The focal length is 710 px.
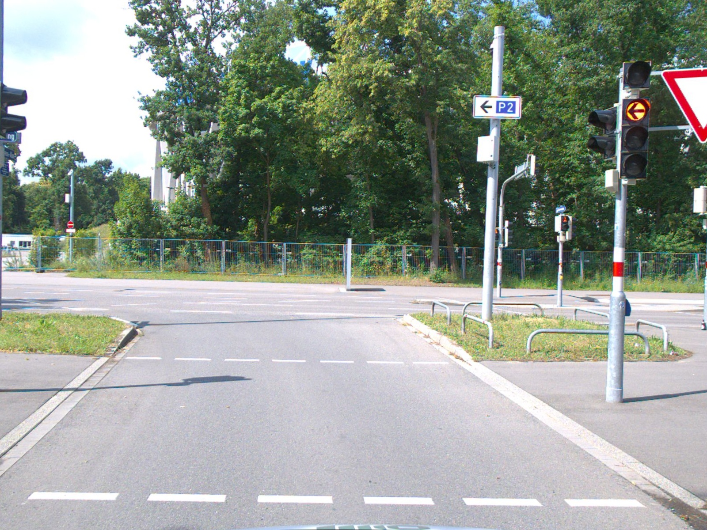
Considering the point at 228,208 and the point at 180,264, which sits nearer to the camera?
the point at 180,264

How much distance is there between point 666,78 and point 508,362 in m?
4.38

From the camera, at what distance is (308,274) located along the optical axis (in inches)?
1644

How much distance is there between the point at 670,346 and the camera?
11.9 metres

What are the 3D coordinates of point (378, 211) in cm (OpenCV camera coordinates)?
(169, -338, 4768)

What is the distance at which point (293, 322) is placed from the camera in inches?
602

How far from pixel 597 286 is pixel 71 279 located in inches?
1103

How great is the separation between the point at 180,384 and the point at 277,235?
38.5 meters

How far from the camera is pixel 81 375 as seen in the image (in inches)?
336

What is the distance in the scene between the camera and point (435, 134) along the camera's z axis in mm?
39324

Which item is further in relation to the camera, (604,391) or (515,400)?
(604,391)

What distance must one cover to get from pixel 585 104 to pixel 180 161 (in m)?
24.4

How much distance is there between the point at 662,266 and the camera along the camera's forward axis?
145 ft

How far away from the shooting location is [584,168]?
4533 cm

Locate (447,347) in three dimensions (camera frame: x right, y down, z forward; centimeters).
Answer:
(158, 132, 1204)

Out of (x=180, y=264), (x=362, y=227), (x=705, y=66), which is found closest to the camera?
(x=705, y=66)

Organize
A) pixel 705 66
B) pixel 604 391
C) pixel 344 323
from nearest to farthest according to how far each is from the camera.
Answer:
pixel 705 66 < pixel 604 391 < pixel 344 323

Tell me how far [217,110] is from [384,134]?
1015cm

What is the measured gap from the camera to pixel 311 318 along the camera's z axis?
53.1 feet

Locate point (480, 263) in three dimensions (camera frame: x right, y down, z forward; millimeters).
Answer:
(7460, -107, 42283)

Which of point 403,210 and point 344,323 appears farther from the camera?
point 403,210

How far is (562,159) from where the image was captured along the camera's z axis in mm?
44986

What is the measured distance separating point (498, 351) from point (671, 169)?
1611 inches
